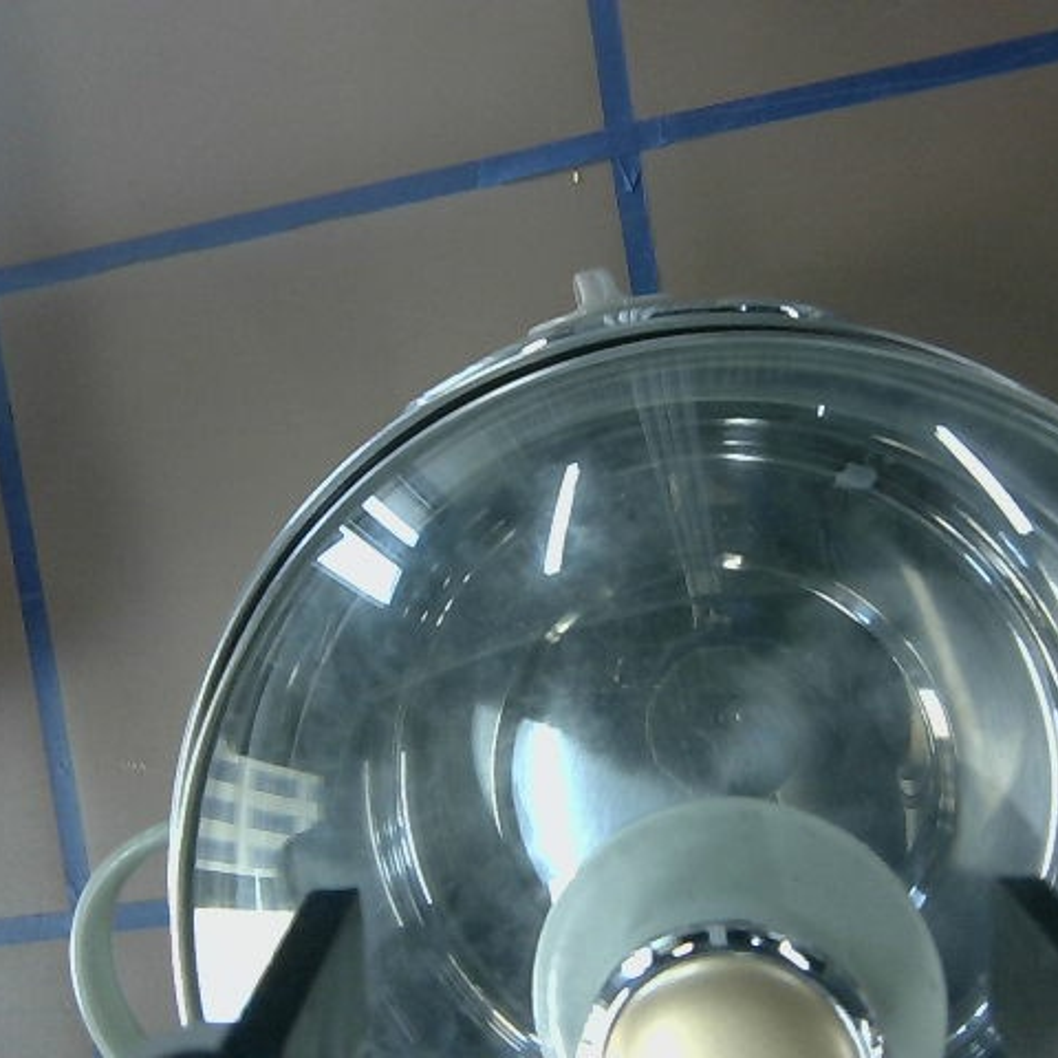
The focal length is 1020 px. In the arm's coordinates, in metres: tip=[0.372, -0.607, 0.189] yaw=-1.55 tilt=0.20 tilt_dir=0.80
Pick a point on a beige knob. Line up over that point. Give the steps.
Beige knob: at (726, 1003)
Spot straight below the gripper: (668, 905)
Error right in the image ≈ 0.009 m
Error up in the image ≈ -0.007 m
Image right, in the arm's axes = (cos(yaw), sin(yaw)) = (cos(-1.55), sin(-1.55)) = (0.021, -1.000)
Image up, in the arm's axes = (-sin(yaw), cos(yaw)) = (1.000, 0.021)
Move = error right · image right + error up · image up = 0.009 · (0.021, -1.000) + (-0.007) · (1.000, 0.021) = (-0.007, -0.009) m
New position = tip + move = (0.372, -0.607) + (-0.007, -0.009) = (0.365, -0.616) m
Length of the move = √((-0.007)² + (-0.009)²) = 0.011 m
Lined up already (within 0.02 m)? 0.011 < 0.02, so yes
